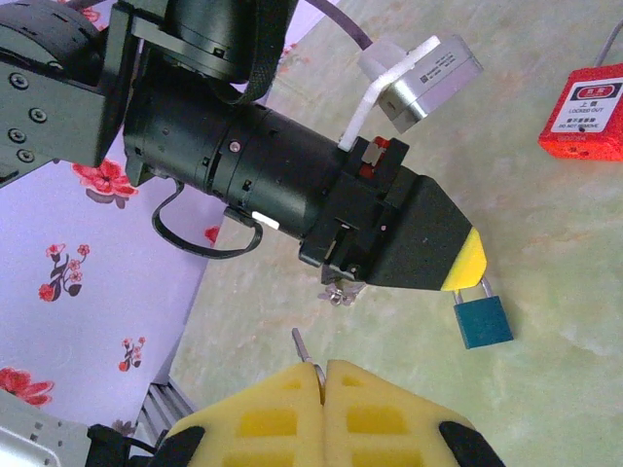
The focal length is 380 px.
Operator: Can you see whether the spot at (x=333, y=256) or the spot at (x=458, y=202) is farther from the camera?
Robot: the spot at (x=458, y=202)
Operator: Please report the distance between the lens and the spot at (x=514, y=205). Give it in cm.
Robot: roughly 23.3 centimetres
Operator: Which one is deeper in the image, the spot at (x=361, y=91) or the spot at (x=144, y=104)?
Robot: the spot at (x=361, y=91)
